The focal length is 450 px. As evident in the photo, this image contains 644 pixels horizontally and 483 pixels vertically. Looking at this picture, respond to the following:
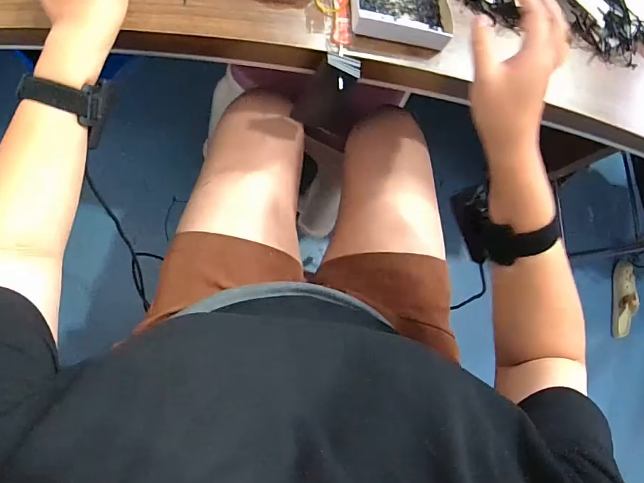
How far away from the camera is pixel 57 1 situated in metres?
0.288

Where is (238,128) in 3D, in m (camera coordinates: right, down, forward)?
(-0.097, -0.133, 0.515)

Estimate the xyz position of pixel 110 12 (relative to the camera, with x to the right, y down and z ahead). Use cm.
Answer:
(-17.0, -19.4, 31.4)

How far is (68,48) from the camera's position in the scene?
0.299 meters

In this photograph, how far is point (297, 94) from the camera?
0.526m

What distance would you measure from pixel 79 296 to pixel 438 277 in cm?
89.2

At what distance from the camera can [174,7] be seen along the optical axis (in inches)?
14.56

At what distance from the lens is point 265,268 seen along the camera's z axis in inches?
19.92

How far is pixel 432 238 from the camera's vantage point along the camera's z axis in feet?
1.788

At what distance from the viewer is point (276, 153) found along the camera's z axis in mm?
515

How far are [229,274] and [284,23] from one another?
0.273 meters

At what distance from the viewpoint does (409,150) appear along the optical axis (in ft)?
1.789

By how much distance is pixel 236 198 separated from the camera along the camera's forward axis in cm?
50.1

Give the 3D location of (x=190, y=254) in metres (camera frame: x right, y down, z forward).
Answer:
(-0.150, 0.016, 0.502)
